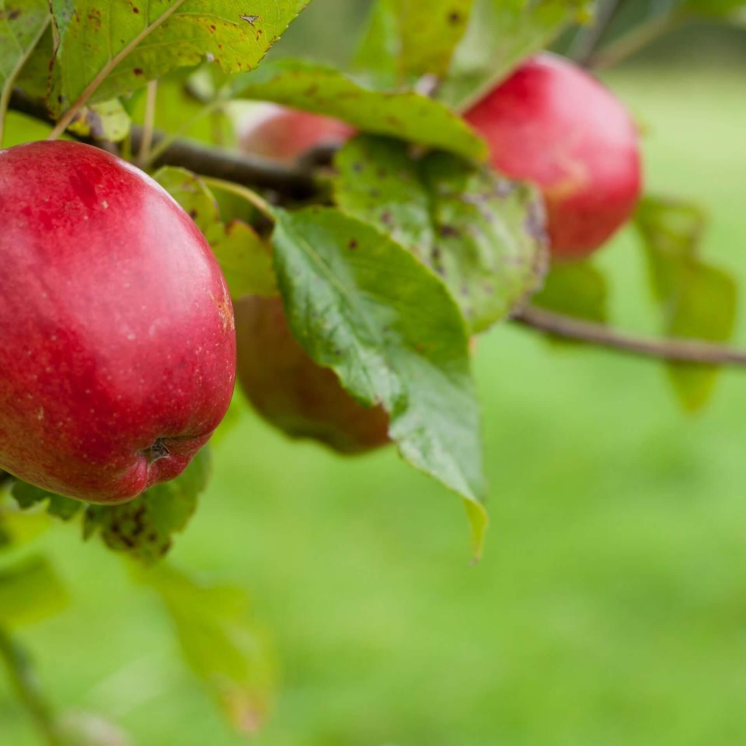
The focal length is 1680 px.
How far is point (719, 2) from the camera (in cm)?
54.9
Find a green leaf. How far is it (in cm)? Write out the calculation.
Position in the image: (387, 339)
Endpoints: (300, 211), (483, 539)
Size in pixels = √((483 - 300)² + (539 - 211)²) = 376 px
Real size ≈ 7.9 cm
Depth = focal length × real size / size in pixels = 1680 × 7.9 / 376 = 35.3 cm
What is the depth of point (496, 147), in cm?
45.8
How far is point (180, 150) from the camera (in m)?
0.392
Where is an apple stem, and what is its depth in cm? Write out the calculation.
Position in the image: (148, 124)
Endpoints: (142, 168), (154, 81)
Size in pixels = √((154 - 142)² + (168 - 81)²) = 88 px
Real size ≈ 1.9 cm
Depth = focal length × real size / size in pixels = 1680 × 1.9 / 88 = 36.3 cm
